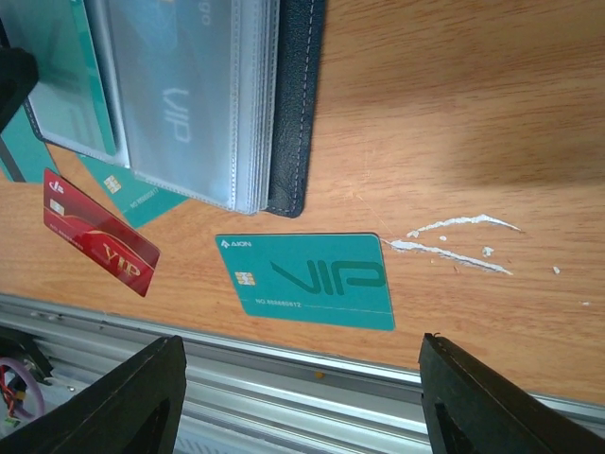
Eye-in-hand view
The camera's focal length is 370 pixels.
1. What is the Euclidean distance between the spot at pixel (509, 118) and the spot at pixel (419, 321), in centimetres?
Around 9.3 cm, point to point.
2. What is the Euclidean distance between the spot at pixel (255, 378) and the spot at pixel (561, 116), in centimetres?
Around 22.2 cm, point to point.
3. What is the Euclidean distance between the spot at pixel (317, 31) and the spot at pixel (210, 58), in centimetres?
Around 3.6 cm, point to point.
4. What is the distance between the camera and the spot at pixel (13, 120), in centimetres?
It's about 20.4 cm away.
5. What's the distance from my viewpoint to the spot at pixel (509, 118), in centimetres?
Estimated at 11.1 cm.
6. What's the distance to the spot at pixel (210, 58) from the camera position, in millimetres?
Approximately 124 mm.
